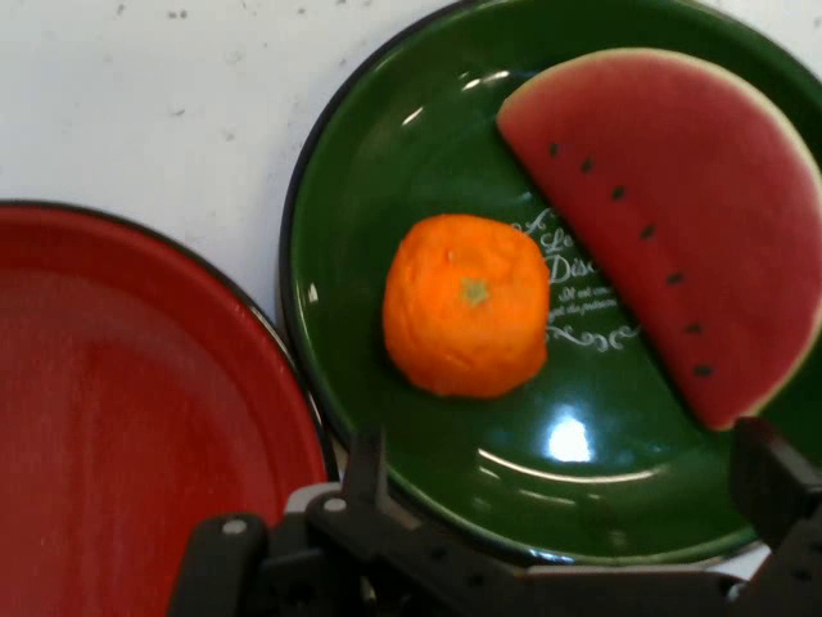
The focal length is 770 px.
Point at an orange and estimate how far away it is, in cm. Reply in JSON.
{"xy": [465, 305], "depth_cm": 25.5}
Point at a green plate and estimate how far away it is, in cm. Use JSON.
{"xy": [374, 143], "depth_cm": 31.5}
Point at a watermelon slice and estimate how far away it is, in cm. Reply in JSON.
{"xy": [668, 219], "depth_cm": 28.5}
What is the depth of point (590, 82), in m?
0.294
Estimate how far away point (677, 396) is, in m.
0.293
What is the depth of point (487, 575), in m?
0.105
